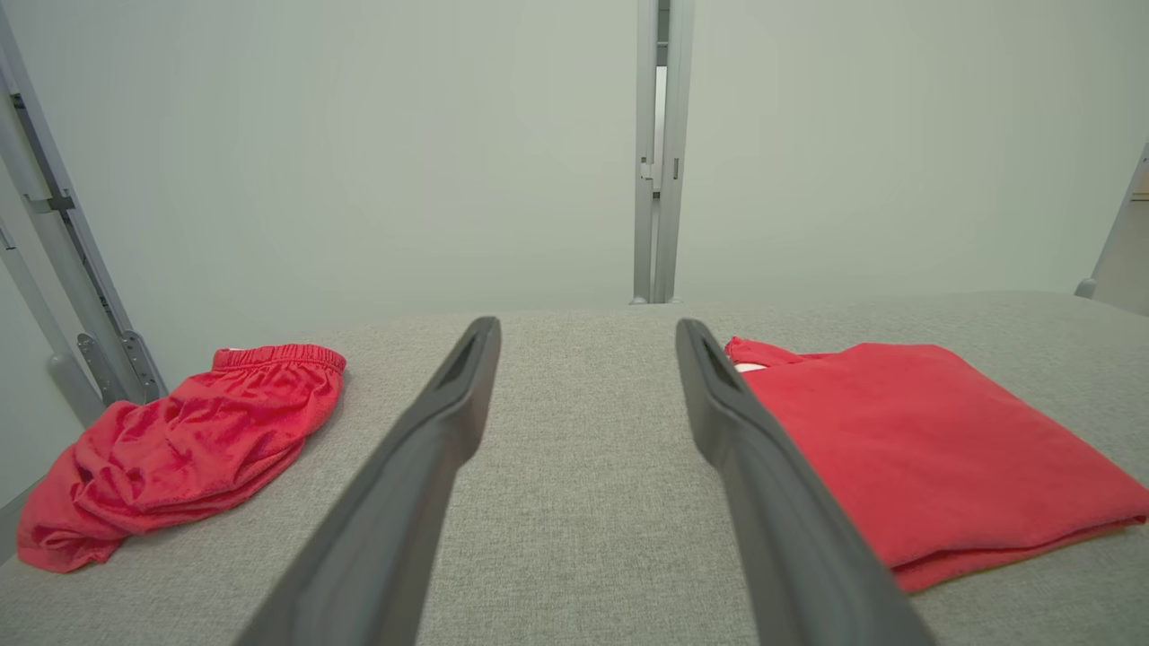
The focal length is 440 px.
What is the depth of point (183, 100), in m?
0.677
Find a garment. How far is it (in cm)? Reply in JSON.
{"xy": [971, 487], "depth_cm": 22.7}
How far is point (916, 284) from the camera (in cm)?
85.5
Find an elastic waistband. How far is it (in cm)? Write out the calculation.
Pixel: (305, 353)
Edge pixels: (215, 356), (345, 359)
Size in the image = sqrt((345 - 215)^2 + (359 - 356)^2) = 130 px
True size: about 10.4 cm
Distance from the camera = focal length * true size / size in the image = 440 * 10.4 / 130 = 35.2 cm
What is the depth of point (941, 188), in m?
0.784
